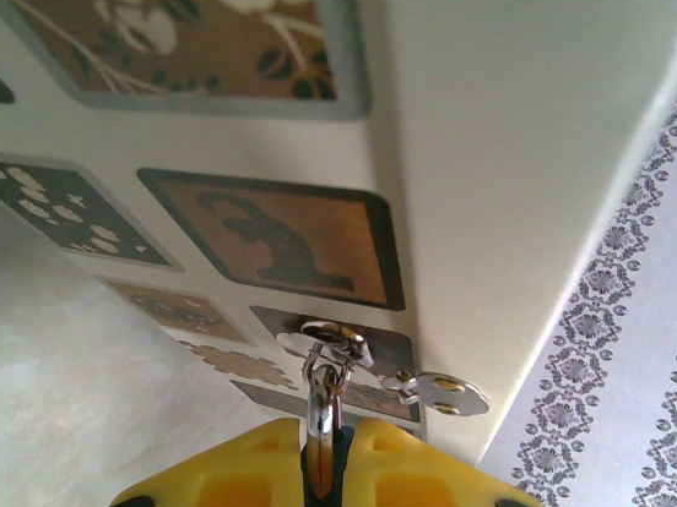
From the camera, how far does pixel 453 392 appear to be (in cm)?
8.1

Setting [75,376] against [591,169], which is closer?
[591,169]

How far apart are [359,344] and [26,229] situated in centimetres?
8.2

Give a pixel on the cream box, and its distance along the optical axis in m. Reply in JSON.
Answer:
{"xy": [512, 157], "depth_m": 0.037}

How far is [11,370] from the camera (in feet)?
0.362

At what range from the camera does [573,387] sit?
0.615 m

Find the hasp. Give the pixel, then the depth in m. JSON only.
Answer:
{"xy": [444, 393], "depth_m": 0.084}

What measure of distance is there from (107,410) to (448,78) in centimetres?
14.9

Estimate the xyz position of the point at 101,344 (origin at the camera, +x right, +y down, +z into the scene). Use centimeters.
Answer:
(-6.9, 2.6, 13.5)

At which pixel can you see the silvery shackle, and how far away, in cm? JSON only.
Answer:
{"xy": [320, 401], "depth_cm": 7.3}

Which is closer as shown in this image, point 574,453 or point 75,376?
point 75,376

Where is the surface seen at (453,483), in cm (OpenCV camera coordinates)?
(1.6, 3.3, 6.8)

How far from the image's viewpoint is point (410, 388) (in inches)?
3.49

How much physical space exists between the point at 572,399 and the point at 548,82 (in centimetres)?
67.6

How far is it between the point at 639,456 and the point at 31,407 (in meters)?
0.671

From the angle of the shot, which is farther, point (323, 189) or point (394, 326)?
point (394, 326)

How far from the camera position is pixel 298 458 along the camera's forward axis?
0.073m

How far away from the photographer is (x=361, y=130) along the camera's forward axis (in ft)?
0.127

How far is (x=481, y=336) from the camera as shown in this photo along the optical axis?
0.200ft

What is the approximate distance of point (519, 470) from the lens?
61.5 centimetres
